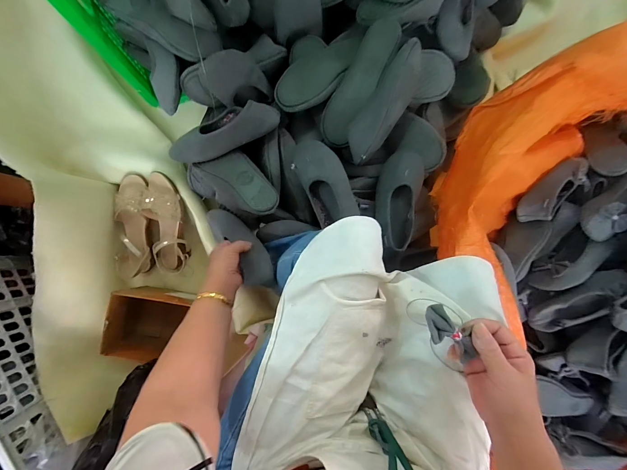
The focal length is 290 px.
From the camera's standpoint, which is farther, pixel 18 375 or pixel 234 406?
pixel 18 375

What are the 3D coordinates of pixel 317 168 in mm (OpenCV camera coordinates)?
(8, -138, 595)

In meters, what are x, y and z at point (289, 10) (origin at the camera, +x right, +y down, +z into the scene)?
(-0.050, -0.459, 0.589)

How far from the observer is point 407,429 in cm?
39.8

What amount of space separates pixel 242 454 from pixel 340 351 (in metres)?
0.179

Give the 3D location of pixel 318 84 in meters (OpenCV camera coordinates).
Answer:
(0.009, -0.312, 0.597)

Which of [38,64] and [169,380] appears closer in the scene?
[169,380]

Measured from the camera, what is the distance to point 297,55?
2.029 ft

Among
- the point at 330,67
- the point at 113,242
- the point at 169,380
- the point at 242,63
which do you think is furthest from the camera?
the point at 113,242

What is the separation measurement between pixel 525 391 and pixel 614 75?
683mm

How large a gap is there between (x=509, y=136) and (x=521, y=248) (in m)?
0.334

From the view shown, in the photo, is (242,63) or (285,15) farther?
(285,15)

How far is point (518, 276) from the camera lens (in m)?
0.748

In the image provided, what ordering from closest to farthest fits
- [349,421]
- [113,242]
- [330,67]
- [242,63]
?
[349,421]
[242,63]
[330,67]
[113,242]

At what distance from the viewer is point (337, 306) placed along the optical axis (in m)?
0.364

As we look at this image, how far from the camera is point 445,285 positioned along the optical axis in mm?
419

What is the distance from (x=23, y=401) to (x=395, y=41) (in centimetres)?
100.8

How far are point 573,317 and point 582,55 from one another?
1.861 ft

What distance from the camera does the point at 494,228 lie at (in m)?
0.811

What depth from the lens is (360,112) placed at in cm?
58.2

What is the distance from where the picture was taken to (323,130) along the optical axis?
63.6 centimetres

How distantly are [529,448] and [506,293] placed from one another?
1.232ft

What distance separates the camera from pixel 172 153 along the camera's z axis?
60.5cm
